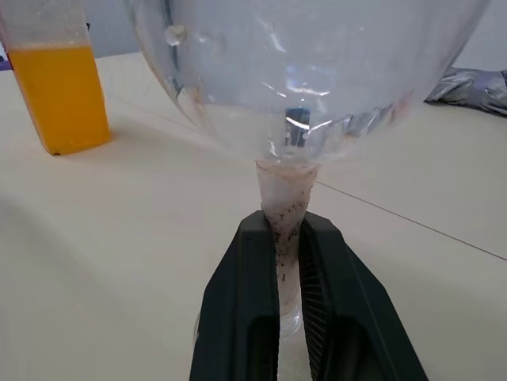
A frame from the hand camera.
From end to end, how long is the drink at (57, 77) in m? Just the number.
0.083

